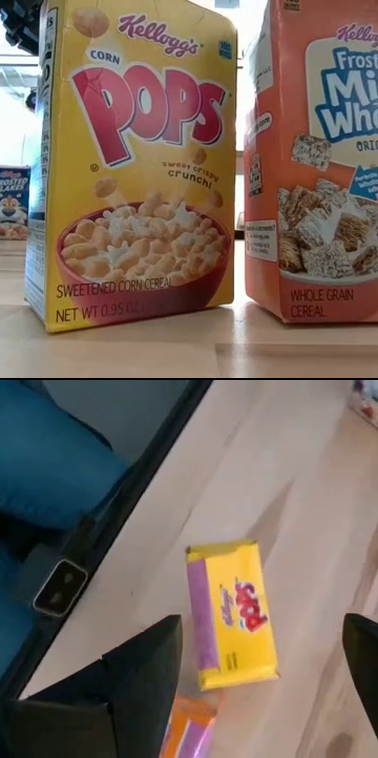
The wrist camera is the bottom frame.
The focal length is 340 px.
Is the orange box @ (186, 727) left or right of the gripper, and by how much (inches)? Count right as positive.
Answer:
-1.3
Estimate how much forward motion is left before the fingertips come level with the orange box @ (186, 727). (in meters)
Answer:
0.030
